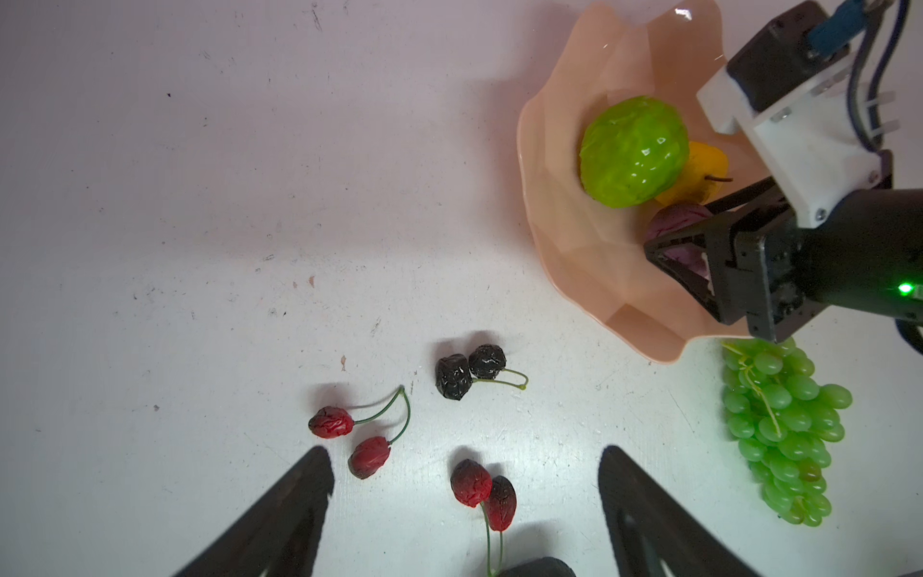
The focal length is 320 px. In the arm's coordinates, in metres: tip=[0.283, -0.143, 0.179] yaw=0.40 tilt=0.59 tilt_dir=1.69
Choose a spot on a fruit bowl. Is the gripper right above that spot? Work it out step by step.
Fruit bowl: pixel (658, 58)
Going straight down, the gripper lands at: (420, 372)
Offset right in the image ≈ 0.186 m
Offset up in the image ≈ 0.236 m
Image right, in the arm's axes = (cos(yaw), sin(yaw)) = (cos(0.40), sin(0.40)) = (0.921, 0.389)
Image up, in the arm's axes = (-sin(yaw), cos(yaw)) = (-0.389, 0.921)
Move = offset right × image right + offset up × image up = 0.186 × (0.921, 0.389) + 0.236 × (-0.389, 0.921) = (0.080, 0.290) m
Target = tip + move = (0.283, -0.143) + (0.080, 0.290) = (0.363, 0.147) m
Length of the move = √(0.080² + 0.290²) = 0.301 m
Lined up (within 0.02 m)? 0.301 ≥ 0.02, so no
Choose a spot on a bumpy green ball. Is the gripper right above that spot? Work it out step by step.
Bumpy green ball: pixel (636, 141)
Going straight down, the gripper lands at: (420, 372)
Offset right in the image ≈ 0.143 m
Offset up in the image ≈ 0.156 m
Image right, in the arm's axes = (cos(yaw), sin(yaw)) = (cos(0.40), sin(0.40)) = (0.921, 0.389)
Image up, in the arm's axes = (-sin(yaw), cos(yaw)) = (-0.389, 0.921)
Move = offset right × image right + offset up × image up = 0.143 × (0.921, 0.389) + 0.156 × (-0.389, 0.921) = (0.071, 0.199) m
Target = tip + move = (0.283, -0.143) + (0.071, 0.199) = (0.354, 0.056) m
Length of the move = √(0.071² + 0.199²) = 0.211 m
Lined up (within 0.02 m)? 0.211 ≥ 0.02, so no
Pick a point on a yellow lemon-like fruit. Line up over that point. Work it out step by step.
Yellow lemon-like fruit: pixel (693, 189)
Going straight down, the gripper lands at: (420, 372)
Offset right in the image ≈ 0.210 m
Offset up in the image ≈ 0.136 m
Image right, in the arm's axes = (cos(yaw), sin(yaw)) = (cos(0.40), sin(0.40)) = (0.921, 0.389)
Image up, in the arm's axes = (-sin(yaw), cos(yaw)) = (-0.389, 0.921)
Move = offset right × image right + offset up × image up = 0.210 × (0.921, 0.389) + 0.136 × (-0.389, 0.921) = (0.141, 0.207) m
Target = tip + move = (0.283, -0.143) + (0.141, 0.207) = (0.424, 0.064) m
Length of the move = √(0.141² + 0.207²) = 0.250 m
Lined up before moving (within 0.02 m)? 0.250 ≥ 0.02, so no
